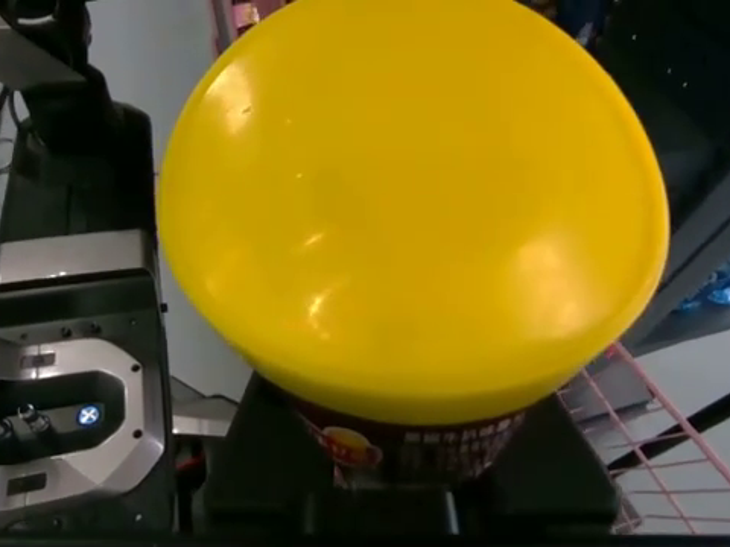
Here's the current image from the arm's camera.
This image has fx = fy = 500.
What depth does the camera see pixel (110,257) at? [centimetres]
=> approximately 45.9cm
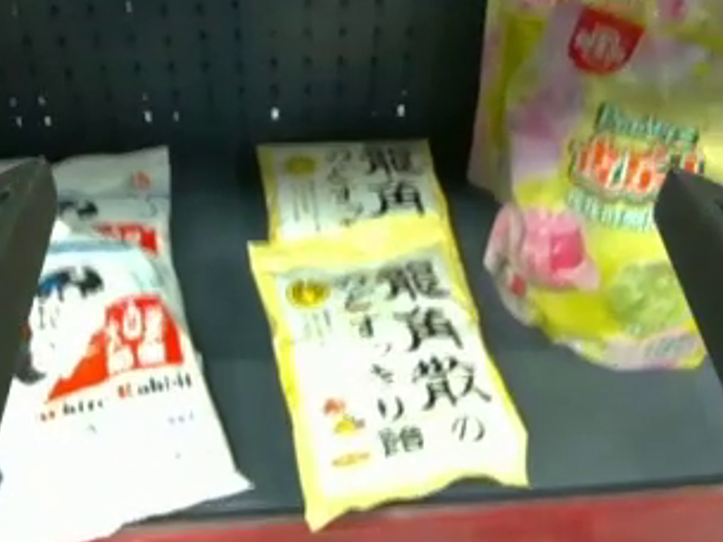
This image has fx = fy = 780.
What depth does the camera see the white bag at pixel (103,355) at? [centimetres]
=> approximately 35.7cm
